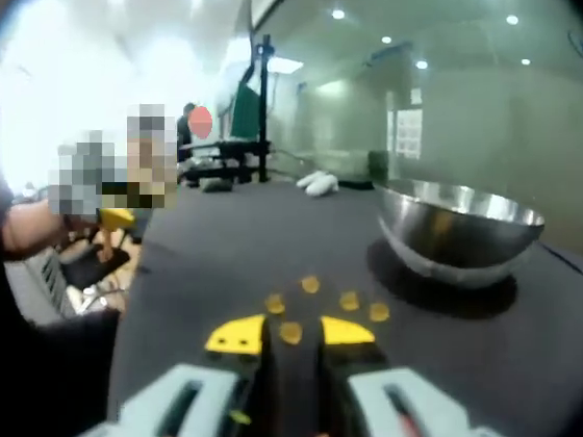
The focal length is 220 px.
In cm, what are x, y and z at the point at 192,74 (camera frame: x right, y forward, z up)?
(-135.8, 227.8, 196.3)

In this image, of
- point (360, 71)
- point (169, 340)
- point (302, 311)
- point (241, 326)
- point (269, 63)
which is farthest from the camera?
point (269, 63)

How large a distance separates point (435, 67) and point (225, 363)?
78.6 cm

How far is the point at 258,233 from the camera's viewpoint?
32.6cm

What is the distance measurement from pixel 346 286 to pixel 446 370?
12.3cm

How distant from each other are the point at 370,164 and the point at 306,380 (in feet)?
2.75

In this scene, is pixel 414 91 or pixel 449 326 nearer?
pixel 449 326

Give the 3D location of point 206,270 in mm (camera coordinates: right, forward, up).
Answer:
(-91, 219, -56)

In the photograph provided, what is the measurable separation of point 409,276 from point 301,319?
0.13 m

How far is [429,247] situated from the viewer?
14.3 centimetres

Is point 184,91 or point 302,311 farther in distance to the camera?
point 184,91

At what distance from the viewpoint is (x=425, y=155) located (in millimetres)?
579

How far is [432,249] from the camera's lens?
141 mm

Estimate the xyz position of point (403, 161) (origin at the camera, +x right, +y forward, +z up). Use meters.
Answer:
(0.385, 0.665, 0.195)

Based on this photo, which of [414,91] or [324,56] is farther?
[324,56]

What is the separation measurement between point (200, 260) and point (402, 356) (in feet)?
0.74

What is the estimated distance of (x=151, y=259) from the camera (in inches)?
9.05

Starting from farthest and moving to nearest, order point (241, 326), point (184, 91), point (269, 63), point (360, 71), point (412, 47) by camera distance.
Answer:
point (184, 91)
point (269, 63)
point (360, 71)
point (412, 47)
point (241, 326)

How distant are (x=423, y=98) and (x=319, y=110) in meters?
0.62

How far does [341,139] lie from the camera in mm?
942

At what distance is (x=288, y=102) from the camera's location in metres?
1.33

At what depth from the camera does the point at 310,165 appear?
48.49 inches

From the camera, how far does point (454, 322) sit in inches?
5.06
